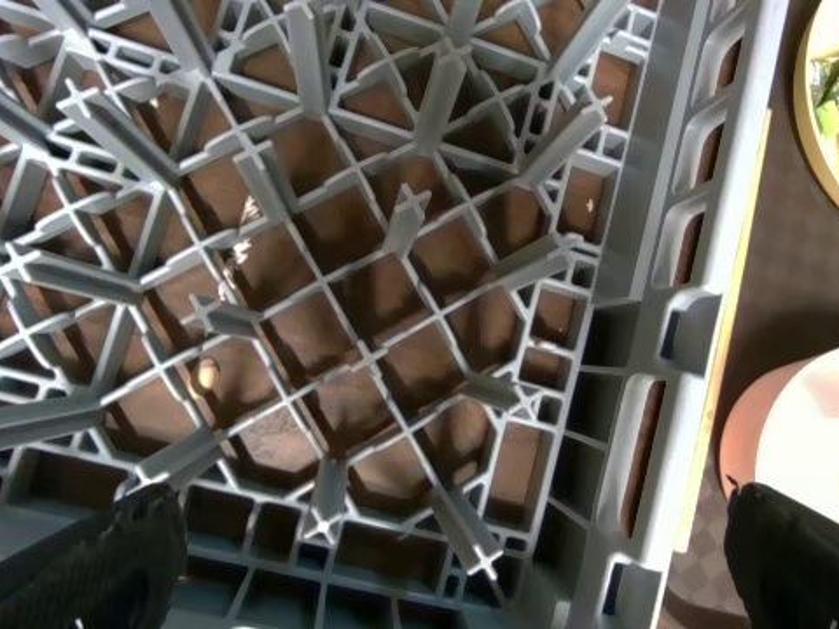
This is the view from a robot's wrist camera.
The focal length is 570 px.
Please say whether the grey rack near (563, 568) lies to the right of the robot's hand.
Yes

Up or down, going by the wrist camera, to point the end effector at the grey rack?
Down

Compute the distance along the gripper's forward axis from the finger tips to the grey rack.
100mm

